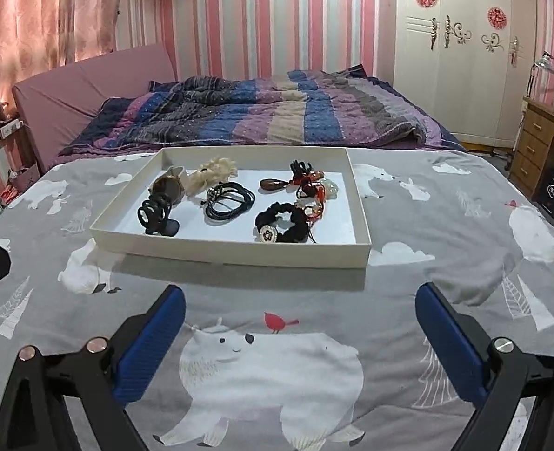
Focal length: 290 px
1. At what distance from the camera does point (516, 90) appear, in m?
around 1.839 m
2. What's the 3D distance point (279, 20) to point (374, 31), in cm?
around 97.6 cm
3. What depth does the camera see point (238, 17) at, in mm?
around 2327 mm
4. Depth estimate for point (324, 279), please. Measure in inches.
around 11.1 in
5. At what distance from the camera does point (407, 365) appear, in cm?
around 19.8 cm
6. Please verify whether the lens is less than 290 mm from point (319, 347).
yes
